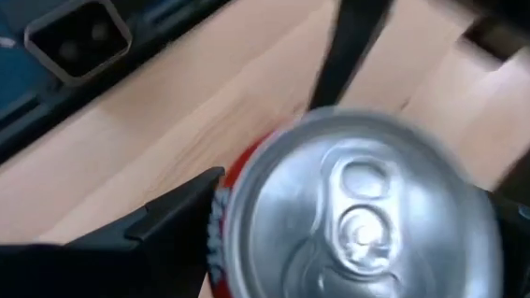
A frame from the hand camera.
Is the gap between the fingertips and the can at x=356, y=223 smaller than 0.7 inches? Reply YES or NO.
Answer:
NO.
